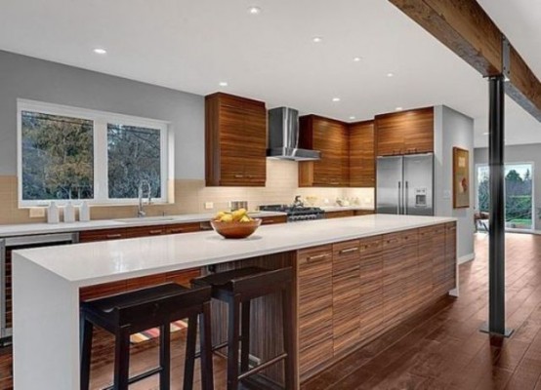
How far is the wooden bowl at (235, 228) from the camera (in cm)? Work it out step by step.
Edges: (210, 223), (261, 222)
True span ≈ 33.3 cm
Span in pixels = √((261 - 210)² + (223 - 222)²) = 51 px
Focal length ≈ 380 px
Depth = focal length · true span / span in pixels = 380 · 33.3 / 51 = 248.1 cm
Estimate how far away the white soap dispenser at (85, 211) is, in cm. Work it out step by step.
Edges: (84, 200), (84, 221)
True span ≈ 22.0 cm
Span in pixels = 221 - 200 = 21 px
Depth = focal length · true span / span in pixels = 380 · 22.0 / 21 = 398.1 cm
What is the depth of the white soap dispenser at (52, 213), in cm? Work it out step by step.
Edges: (53, 201), (53, 223)
True span ≈ 22.3 cm
Span in pixels = 223 - 201 = 22 px
Depth = focal length · true span / span in pixels = 380 · 22.3 / 22 = 385.2 cm
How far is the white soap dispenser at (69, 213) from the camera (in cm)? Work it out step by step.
Edges: (69, 201), (69, 222)
True span ≈ 21.9 cm
Span in pixels = 222 - 201 = 21 px
Depth = focal length · true span / span in pixels = 380 · 21.9 / 21 = 396.3 cm
